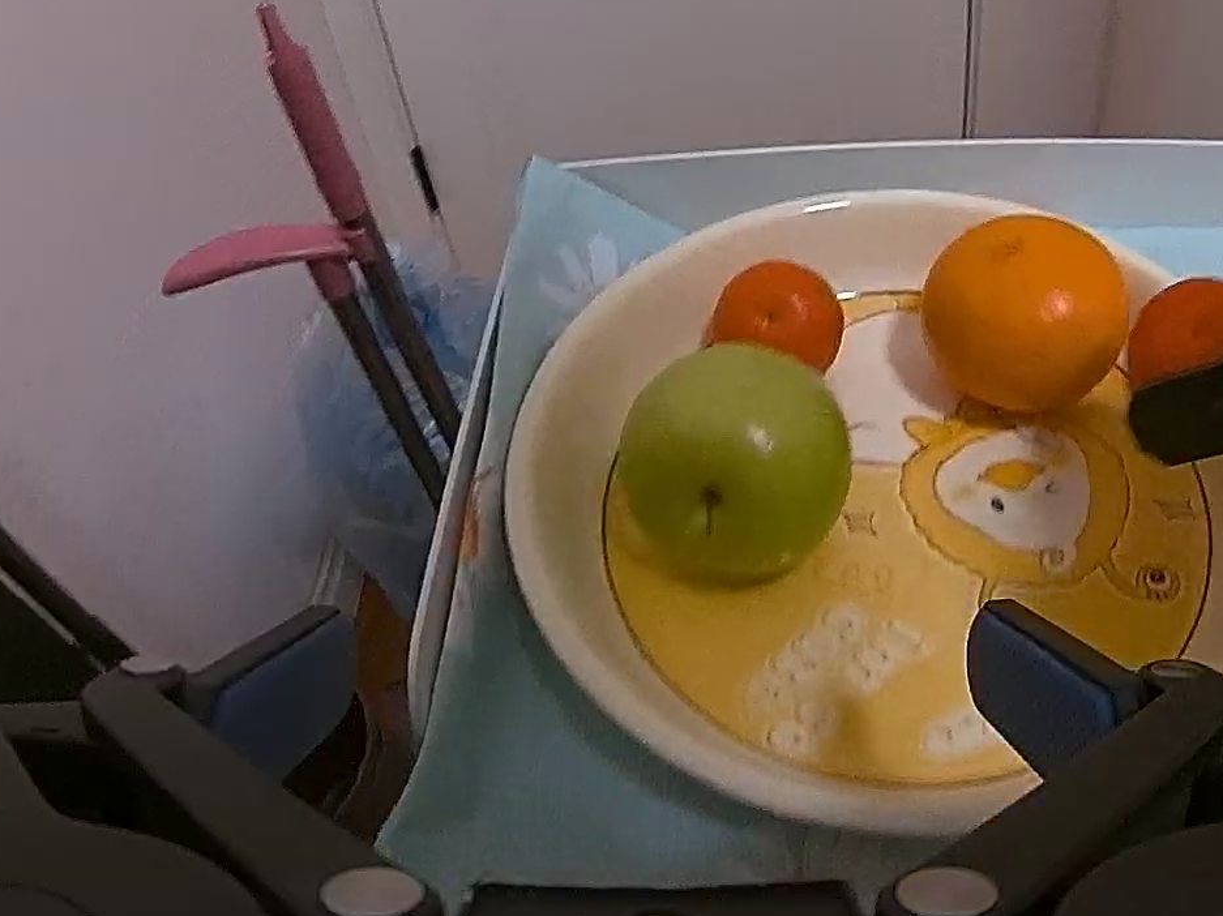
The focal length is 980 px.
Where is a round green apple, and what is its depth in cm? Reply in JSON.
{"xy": [736, 465], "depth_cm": 20.7}
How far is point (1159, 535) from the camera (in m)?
0.224
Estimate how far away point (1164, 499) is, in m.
0.231
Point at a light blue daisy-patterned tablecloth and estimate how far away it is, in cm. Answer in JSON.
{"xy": [538, 810], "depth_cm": 19.9}
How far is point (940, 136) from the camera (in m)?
1.244
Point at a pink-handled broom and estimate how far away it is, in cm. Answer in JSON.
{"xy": [326, 142], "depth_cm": 41.3}
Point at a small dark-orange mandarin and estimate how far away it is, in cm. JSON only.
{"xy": [775, 312], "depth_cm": 25.9}
